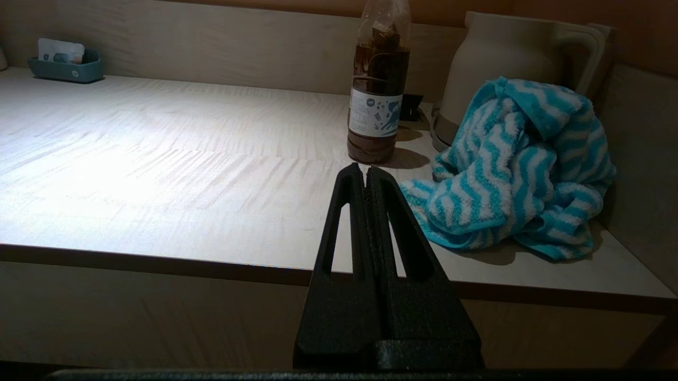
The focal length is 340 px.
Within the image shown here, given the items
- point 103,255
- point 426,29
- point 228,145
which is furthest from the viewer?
point 426,29

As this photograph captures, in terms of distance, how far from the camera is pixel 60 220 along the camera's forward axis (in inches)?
12.17

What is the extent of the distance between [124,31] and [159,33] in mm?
72

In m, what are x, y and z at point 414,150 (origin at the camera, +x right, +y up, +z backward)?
(0.111, 0.061, -0.509)

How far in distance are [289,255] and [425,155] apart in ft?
0.922

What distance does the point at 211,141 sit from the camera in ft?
1.584

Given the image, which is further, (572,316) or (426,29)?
(426,29)

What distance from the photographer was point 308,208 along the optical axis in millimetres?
357

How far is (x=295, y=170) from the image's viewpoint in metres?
0.428

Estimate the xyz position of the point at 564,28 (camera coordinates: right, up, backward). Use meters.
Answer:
(0.253, 0.184, -0.380)

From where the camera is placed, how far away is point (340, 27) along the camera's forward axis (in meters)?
0.665

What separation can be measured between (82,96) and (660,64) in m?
0.823

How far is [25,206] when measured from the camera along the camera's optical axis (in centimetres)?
32.3

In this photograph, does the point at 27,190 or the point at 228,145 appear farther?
the point at 228,145

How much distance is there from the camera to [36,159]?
1.313ft

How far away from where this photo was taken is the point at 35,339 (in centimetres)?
33.4

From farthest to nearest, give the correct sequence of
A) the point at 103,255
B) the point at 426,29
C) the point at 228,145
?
the point at 426,29, the point at 228,145, the point at 103,255

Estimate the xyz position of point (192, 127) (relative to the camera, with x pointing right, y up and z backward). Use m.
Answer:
(-0.226, 0.098, -0.523)

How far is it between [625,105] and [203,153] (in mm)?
486

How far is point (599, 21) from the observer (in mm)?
418

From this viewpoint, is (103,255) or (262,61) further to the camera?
(262,61)

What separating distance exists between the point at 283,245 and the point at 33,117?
1.589 ft

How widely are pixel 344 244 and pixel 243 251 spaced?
0.087 metres
